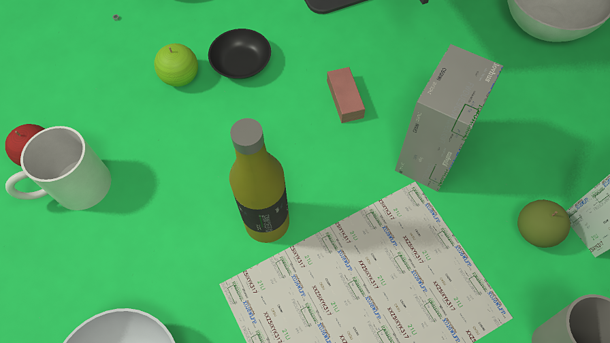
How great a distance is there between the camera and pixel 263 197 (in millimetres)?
534

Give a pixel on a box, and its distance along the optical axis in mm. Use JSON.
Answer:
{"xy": [345, 94], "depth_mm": 731}

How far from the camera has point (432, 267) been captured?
0.641m

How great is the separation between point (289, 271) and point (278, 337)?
0.265 ft

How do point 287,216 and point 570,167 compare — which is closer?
point 287,216

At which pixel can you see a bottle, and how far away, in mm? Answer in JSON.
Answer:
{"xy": [258, 184], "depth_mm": 519}

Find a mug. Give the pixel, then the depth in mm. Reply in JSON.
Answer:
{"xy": [56, 161], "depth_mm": 687}

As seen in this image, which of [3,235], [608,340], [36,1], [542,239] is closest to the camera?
[608,340]

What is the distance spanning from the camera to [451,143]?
0.581 meters

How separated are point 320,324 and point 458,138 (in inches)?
10.81

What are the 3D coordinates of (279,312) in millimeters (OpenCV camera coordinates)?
(-31, 173, 619)

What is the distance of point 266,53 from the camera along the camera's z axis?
0.780 metres

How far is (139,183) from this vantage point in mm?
701

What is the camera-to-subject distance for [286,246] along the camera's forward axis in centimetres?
65.7

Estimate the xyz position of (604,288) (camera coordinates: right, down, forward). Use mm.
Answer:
(372, 145, 626)

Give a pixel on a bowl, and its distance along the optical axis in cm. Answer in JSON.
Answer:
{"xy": [239, 54], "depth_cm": 79.5}

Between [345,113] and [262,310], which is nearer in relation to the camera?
[262,310]

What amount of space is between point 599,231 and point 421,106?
0.279 metres

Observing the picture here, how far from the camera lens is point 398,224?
0.668 metres

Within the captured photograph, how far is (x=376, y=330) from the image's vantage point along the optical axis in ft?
1.992

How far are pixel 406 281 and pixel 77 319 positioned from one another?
40.9 centimetres
